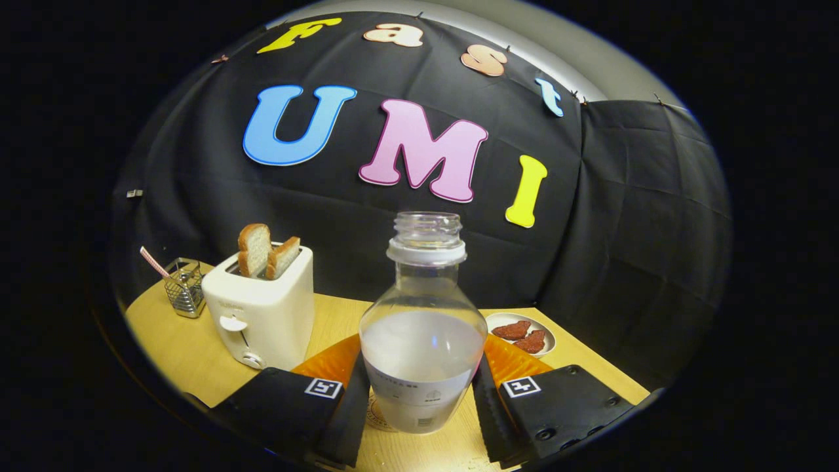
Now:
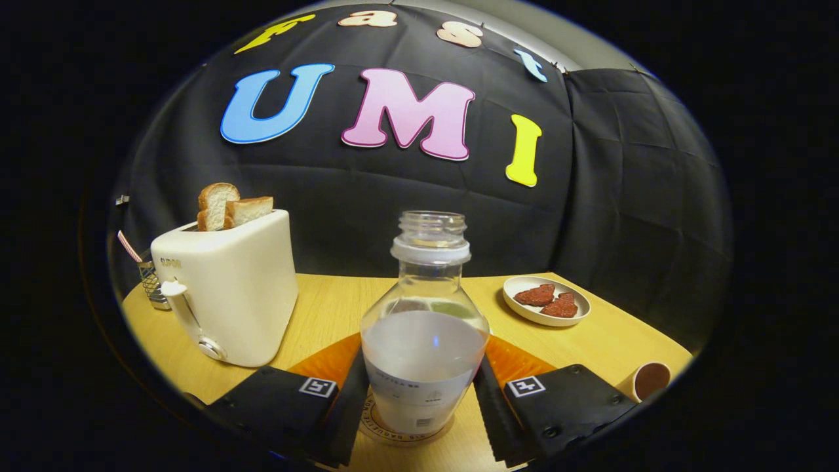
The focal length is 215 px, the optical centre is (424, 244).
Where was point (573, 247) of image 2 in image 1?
[560, 285]
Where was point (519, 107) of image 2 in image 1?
[529, 146]
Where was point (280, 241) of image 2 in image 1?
[307, 278]
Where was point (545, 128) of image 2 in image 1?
[551, 168]
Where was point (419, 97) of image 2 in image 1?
[434, 136]
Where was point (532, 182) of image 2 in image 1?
[529, 223]
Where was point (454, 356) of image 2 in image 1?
moved
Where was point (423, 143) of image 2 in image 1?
[433, 184]
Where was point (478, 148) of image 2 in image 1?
[483, 190]
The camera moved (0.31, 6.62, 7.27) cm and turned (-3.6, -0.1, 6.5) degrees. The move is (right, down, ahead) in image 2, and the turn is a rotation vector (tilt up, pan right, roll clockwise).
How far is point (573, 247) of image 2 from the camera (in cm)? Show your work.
In image 1: (560, 285)
Lens distortion: too large to triangulate
Depth ≈ 78.3 cm
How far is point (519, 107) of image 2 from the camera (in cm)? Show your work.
In image 1: (529, 146)
Lens distortion: too large to triangulate
Depth ≈ 57.0 cm
